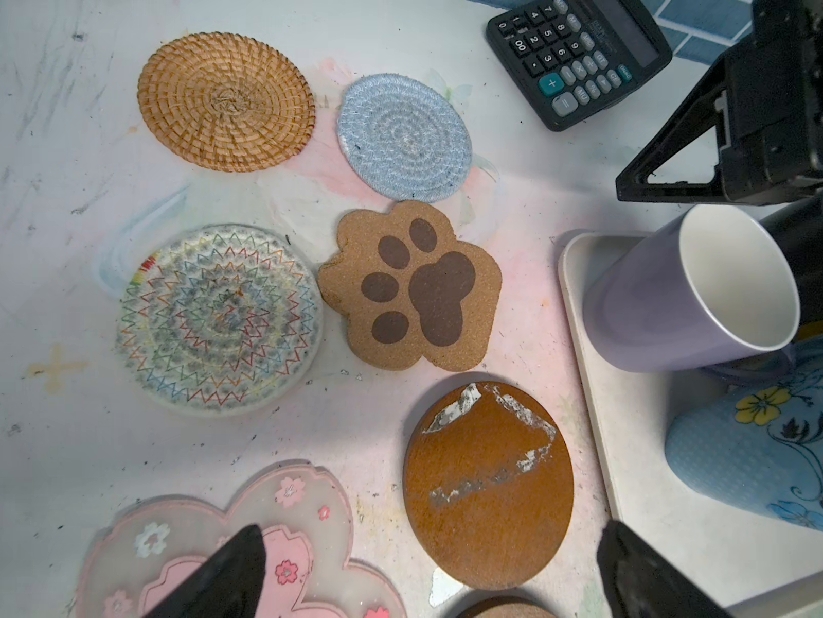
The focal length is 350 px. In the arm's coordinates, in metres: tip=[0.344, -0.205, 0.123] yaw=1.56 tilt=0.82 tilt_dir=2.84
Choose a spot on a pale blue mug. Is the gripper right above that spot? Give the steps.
Pale blue mug: pixel (811, 449)
Spot straight below the gripper: (369, 494)
Offset right in the image ≈ 0.198 m
Offset up in the image ≈ 0.020 m
Image right, in the arm's axes = (cos(yaw), sin(yaw)) = (cos(1.56), sin(1.56)) = (0.011, 1.000)
Image up, in the arm's axes = (-sin(yaw), cos(yaw)) = (-1.000, 0.011)
Move = offset right · image right + offset up · image up = 0.198 · (0.011, 1.000) + 0.020 · (-1.000, 0.011) = (-0.018, 0.198) m
New position = tip + move = (0.344, -0.205) + (-0.018, 0.198) = (0.326, -0.007) m
Length of the move = √((-0.018)² + 0.198²) = 0.199 m
Lined up (within 0.02 m)? 0.199 ≥ 0.02, so no
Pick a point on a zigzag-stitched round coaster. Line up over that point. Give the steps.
Zigzag-stitched round coaster: pixel (222, 316)
Spot straight below the gripper: (369, 494)
Offset right in the image ≈ -0.089 m
Offset up in the image ≈ 0.090 m
Image right, in the arm's axes = (cos(yaw), sin(yaw)) = (cos(1.56), sin(1.56)) = (0.011, 1.000)
Image up, in the arm's axes = (-sin(yaw), cos(yaw)) = (-1.000, 0.011)
Move = offset right · image right + offset up · image up = -0.089 · (0.011, 1.000) + 0.090 · (-1.000, 0.011) = (-0.091, -0.088) m
New position = tip + move = (0.344, -0.205) + (-0.091, -0.088) = (0.253, -0.293) m
Length of the move = √((-0.091)² + (-0.088)²) = 0.127 m
Lined up before the move (within 0.02 m)? 0.127 ≥ 0.02, so no
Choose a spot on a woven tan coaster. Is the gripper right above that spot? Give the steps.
Woven tan coaster: pixel (225, 97)
Spot straight below the gripper: (369, 494)
Offset right in the image ≈ -0.108 m
Offset up in the image ≈ 0.232 m
Image right, in the arm's axes = (cos(yaw), sin(yaw)) = (cos(1.56), sin(1.56)) = (0.011, 1.000)
Image up, in the arm's axes = (-sin(yaw), cos(yaw)) = (-1.000, 0.011)
Move = offset right · image right + offset up · image up = -0.108 · (0.011, 1.000) + 0.232 · (-1.000, 0.011) = (-0.233, -0.105) m
New position = tip + move = (0.344, -0.205) + (-0.233, -0.105) = (0.111, -0.310) m
Length of the move = √((-0.233)² + (-0.105)²) = 0.256 m
Lined up (within 0.02 m)? 0.256 ≥ 0.02, so no
